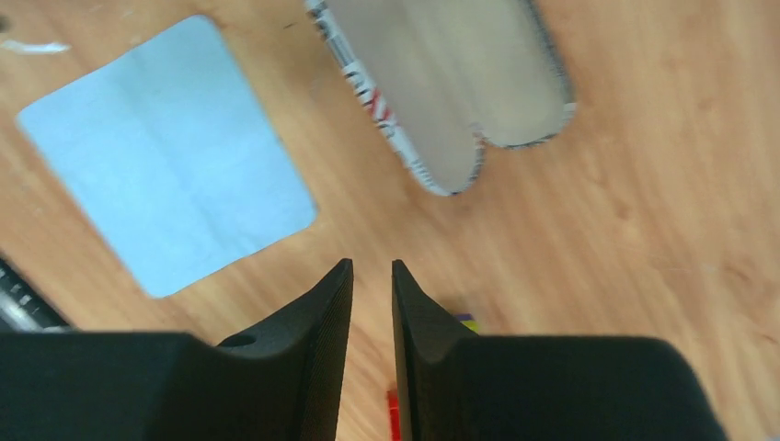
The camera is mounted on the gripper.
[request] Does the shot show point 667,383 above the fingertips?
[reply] no
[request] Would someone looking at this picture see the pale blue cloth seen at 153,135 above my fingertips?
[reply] yes
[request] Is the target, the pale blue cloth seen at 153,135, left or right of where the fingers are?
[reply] left
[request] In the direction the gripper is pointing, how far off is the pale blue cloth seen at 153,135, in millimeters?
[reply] 117
